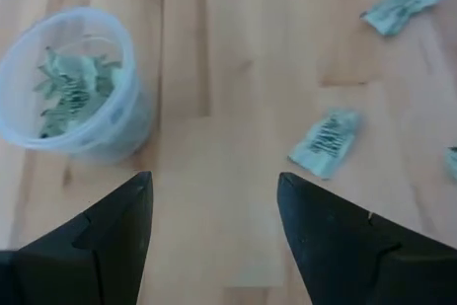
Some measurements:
Is the gripper lined up with the translucent round plastic cup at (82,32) to within 40 millimeters?
(A) Yes
(B) No
-> (B)
By how much should the gripper move forward to bring its tips level with the translucent round plastic cup?
(A) 146 millimeters
(B) 18 millimeters
(C) 73 millimeters
(D) 36 millimeters
-> (A)
